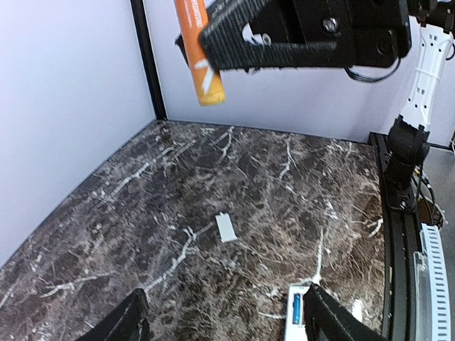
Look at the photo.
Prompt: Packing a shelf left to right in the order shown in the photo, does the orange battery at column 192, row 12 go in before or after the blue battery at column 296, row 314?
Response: Before.

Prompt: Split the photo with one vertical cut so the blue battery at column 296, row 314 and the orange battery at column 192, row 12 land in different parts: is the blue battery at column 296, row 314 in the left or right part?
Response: Right.

